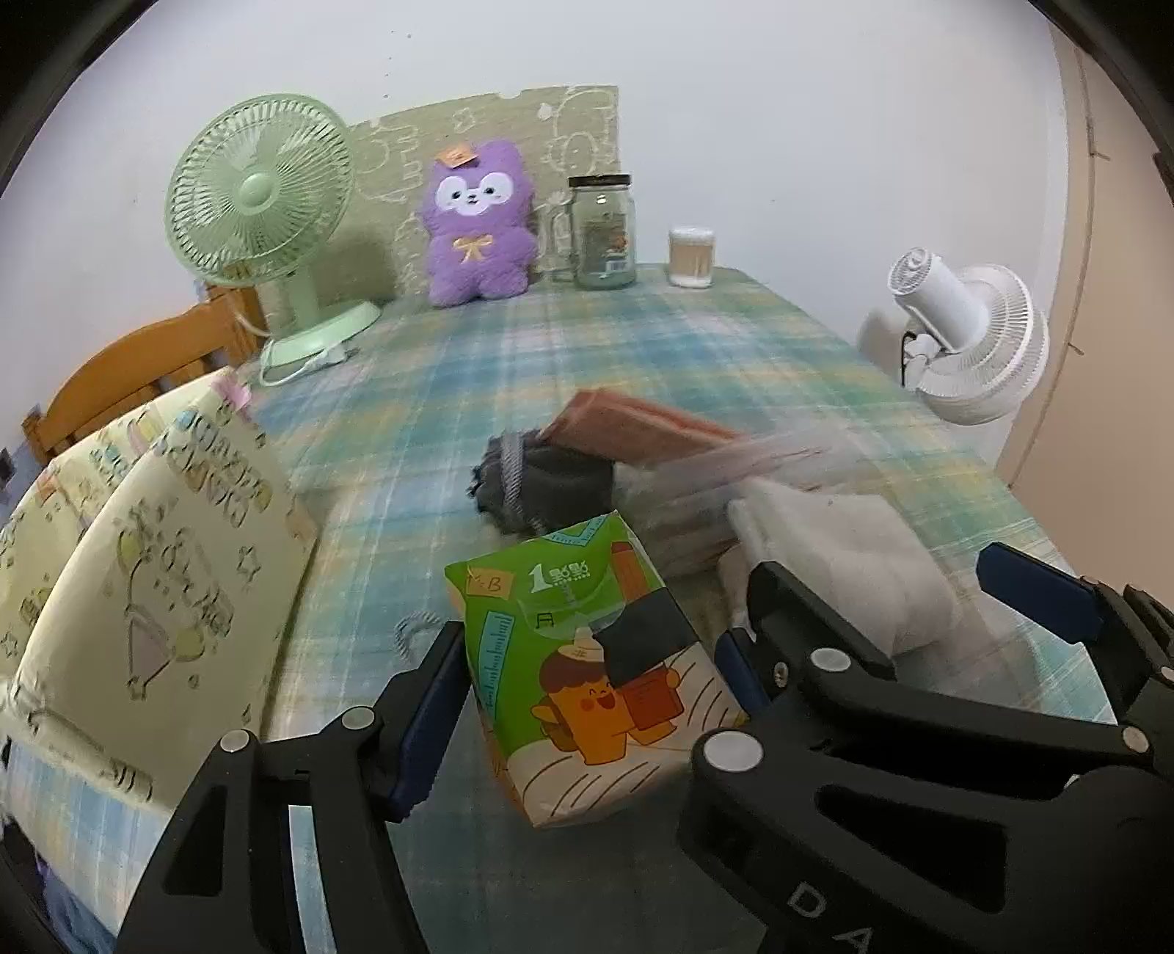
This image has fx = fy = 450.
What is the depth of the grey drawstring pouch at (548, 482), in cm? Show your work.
True size ≈ 5.8 cm
Edges: (469, 484), (613, 481)
Apparent size = √((613 − 469)² + (484 − 481)²) = 144 px
Depth = focal length × true size ÷ apparent size = 450 × 5.8 ÷ 144 = 18.1 cm
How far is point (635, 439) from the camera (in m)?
0.161
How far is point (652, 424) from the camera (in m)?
0.155
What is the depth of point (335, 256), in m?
0.487
